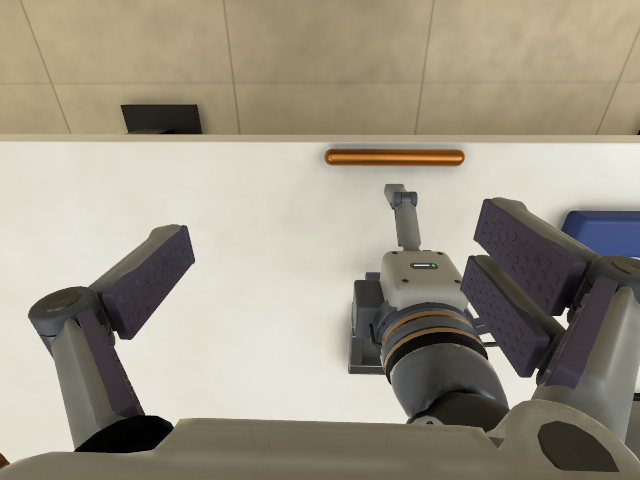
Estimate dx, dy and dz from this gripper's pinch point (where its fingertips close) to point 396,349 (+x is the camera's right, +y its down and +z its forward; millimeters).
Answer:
(43, 65, 54)

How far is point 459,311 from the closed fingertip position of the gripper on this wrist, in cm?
11.4

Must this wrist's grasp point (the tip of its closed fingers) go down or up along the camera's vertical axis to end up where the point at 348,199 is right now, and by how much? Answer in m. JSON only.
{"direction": "up", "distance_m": 0.050}

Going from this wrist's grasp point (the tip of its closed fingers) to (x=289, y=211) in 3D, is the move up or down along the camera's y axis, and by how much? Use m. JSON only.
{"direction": "up", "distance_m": 0.037}

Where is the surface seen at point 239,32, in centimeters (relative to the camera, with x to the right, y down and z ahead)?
(-24.1, -62.1, 89.8)

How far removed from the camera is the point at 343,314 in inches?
17.26

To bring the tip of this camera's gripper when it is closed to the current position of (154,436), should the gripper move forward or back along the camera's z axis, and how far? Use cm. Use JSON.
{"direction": "back", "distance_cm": 8.2}

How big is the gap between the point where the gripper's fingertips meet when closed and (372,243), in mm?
259

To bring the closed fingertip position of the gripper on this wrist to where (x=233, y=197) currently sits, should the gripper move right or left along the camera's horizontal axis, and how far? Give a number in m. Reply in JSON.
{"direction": "left", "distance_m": 0.107}

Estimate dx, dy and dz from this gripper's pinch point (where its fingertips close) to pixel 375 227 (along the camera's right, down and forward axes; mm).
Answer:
(65, -18, 240)

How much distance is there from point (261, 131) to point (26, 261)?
0.764 m

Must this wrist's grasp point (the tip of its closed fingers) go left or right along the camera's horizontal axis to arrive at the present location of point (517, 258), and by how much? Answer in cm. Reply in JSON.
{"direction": "right", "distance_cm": 6.0}

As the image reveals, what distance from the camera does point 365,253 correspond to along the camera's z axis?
38.9 cm

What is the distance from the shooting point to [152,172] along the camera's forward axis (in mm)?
347

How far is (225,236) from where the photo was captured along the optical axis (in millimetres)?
383

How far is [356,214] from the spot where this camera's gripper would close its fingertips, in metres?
0.239

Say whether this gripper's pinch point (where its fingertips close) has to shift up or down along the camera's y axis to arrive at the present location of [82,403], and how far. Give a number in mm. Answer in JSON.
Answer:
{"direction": "down", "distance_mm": 31}

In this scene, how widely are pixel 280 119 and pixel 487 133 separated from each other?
69.8 centimetres

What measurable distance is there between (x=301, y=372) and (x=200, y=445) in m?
0.502

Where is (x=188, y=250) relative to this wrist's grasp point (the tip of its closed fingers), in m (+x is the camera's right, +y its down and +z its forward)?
(-0.061, 0.002, -0.001)
